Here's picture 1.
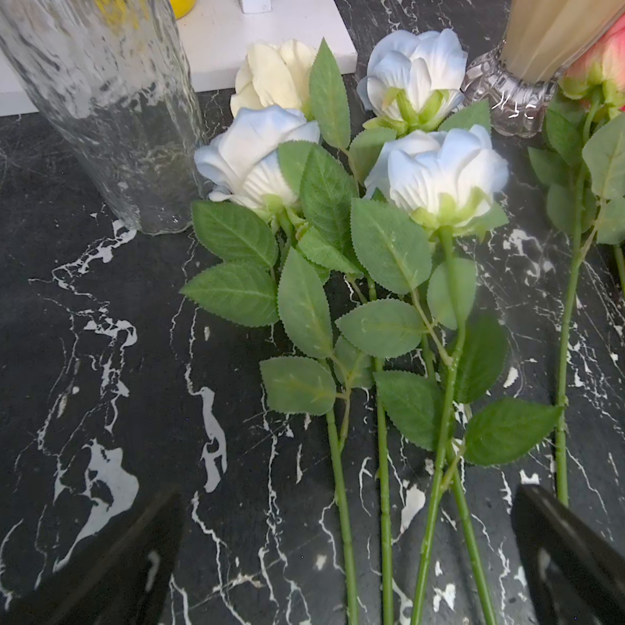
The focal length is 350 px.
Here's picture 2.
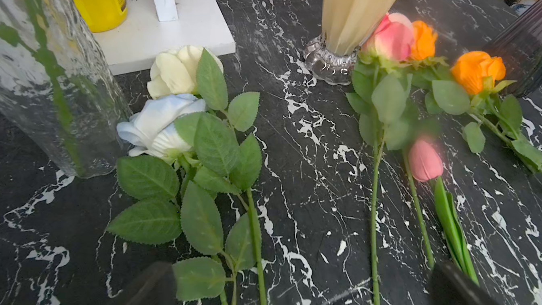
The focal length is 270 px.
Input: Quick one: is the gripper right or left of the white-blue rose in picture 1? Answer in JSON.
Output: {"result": "left"}
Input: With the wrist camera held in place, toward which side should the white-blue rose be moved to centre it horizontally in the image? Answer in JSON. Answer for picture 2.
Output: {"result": "right"}
